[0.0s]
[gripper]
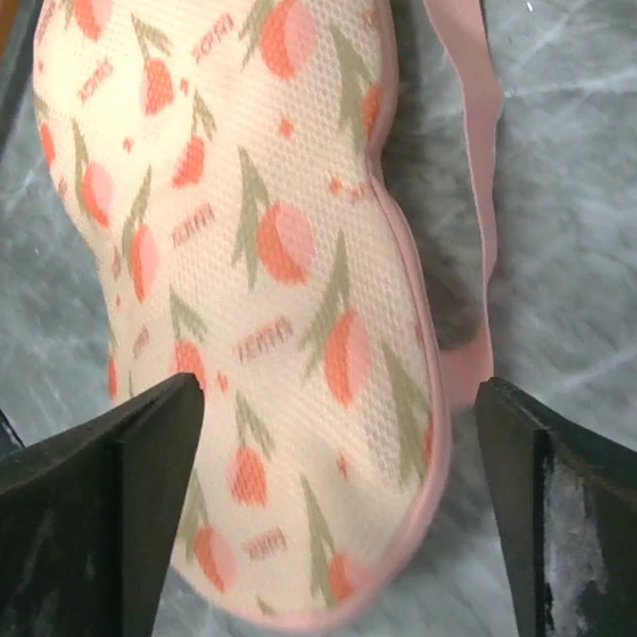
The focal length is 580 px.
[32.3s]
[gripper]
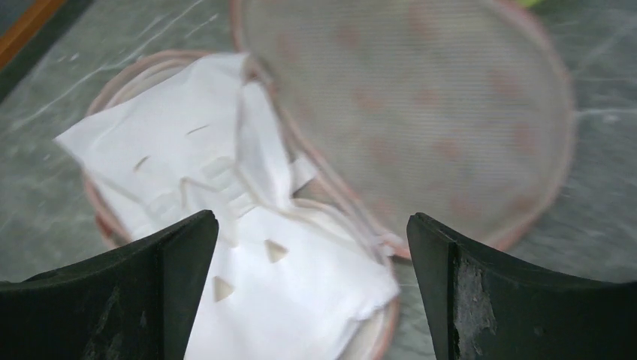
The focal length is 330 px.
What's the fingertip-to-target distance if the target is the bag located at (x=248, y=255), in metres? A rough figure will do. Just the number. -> 0.12
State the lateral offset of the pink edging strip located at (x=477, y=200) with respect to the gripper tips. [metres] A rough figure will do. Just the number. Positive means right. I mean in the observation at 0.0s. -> 0.05
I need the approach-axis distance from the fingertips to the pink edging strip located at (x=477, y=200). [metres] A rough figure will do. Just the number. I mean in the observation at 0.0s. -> 0.09
